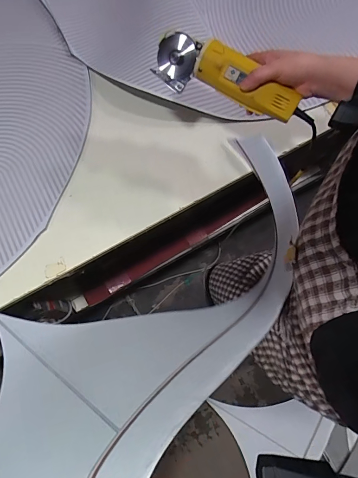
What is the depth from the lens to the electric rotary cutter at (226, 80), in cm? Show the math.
Edges: (150, 68), (316, 127)
Actual size across the view ≈ 27.5 cm
Size in the image = sqrt((316 - 150)^2 + (127 - 68)^2) = 176 px
Focal length ≈ 320 px
Distance from the camera = focal length * actual size / size in the image = 320 * 27.5 / 176 = 50.0 cm
